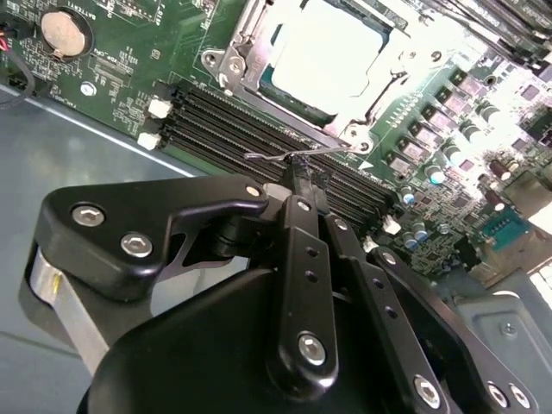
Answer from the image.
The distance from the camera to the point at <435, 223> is 22.4 cm.
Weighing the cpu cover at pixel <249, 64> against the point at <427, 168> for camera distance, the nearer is the cpu cover at pixel <249, 64>.
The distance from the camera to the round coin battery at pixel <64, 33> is 16.0 cm.
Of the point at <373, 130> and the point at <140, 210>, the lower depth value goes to the point at <140, 210>.
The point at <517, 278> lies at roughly 20.1 cm from the camera.
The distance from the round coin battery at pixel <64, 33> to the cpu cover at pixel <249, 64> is 8.9 cm.
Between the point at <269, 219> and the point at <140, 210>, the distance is 4.4 cm.
